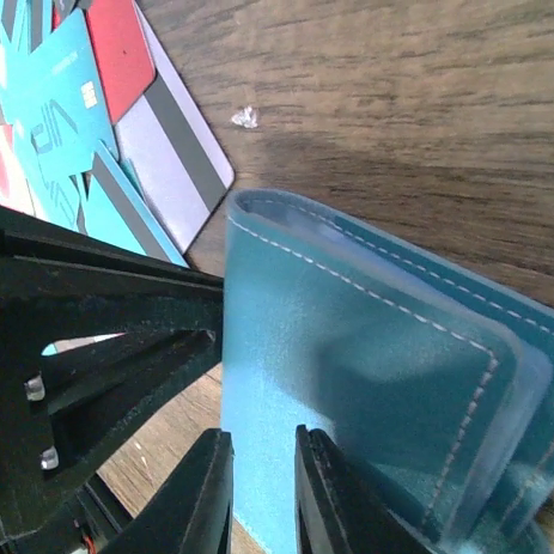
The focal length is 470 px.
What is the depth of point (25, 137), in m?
0.25
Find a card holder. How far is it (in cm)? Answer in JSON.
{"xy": [458, 389], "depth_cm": 7.2}
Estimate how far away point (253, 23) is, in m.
0.11
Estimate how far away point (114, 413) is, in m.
0.12
